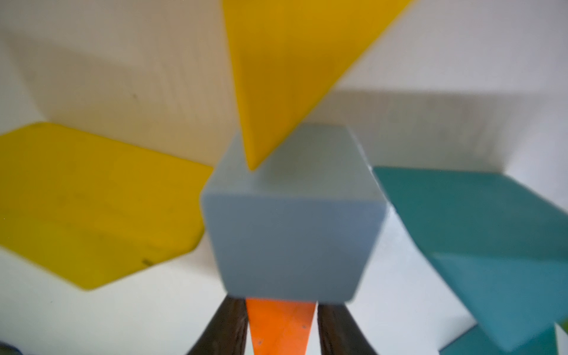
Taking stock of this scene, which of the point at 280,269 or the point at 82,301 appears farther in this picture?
the point at 82,301

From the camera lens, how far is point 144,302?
0.377 ft

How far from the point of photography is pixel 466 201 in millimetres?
49

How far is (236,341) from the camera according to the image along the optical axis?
7.6cm

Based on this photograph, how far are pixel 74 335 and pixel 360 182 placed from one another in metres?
0.233

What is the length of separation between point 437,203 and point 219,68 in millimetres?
61

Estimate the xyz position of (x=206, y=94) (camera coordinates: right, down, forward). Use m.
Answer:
(-0.020, -0.020, 0.051)

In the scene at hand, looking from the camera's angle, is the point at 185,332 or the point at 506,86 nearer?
the point at 506,86

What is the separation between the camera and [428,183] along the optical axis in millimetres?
54

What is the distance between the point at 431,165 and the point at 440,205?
1.7 cm

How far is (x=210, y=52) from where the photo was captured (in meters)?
0.046

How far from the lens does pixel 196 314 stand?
0.120m

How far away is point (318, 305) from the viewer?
86 mm

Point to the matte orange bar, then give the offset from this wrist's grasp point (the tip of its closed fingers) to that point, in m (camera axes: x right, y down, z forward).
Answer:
[281, 325], offset (-0.001, 0.011, -0.009)

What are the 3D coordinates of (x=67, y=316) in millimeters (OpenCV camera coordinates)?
(-141, 86, 130)

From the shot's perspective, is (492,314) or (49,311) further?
(49,311)

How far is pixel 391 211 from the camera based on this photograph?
6.9 centimetres
